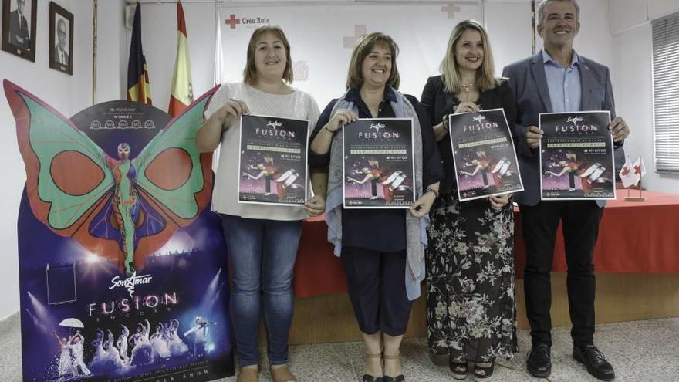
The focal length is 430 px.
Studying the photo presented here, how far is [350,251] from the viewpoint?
1.60 metres

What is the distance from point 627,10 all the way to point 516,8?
96 centimetres

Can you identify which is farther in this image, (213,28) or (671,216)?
(213,28)

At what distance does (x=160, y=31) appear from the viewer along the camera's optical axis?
371cm

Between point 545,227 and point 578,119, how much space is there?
0.43 metres

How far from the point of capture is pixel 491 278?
1.65 m

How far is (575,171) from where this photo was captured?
1.62 m

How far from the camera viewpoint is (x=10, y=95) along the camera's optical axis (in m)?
1.46

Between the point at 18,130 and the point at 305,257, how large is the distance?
3.90ft

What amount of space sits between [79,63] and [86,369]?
2651 mm

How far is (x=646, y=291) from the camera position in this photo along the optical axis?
7.63ft

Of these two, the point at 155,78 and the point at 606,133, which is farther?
the point at 155,78

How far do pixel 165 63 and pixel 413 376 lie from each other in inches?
128

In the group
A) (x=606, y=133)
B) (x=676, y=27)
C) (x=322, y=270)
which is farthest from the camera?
(x=676, y=27)

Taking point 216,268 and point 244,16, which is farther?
point 244,16

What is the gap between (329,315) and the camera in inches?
84.4

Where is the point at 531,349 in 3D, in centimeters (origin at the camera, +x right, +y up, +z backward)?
(84, -69, -189)

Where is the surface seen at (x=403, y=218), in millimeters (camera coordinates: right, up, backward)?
(233, -100, -1558)

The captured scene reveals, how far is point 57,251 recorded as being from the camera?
1.56m

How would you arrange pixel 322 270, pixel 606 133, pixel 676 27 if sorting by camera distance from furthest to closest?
1. pixel 676 27
2. pixel 322 270
3. pixel 606 133

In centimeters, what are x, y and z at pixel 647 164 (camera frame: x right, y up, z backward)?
(275, 23, -385)

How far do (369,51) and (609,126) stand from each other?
93cm

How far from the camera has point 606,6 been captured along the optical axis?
403 cm
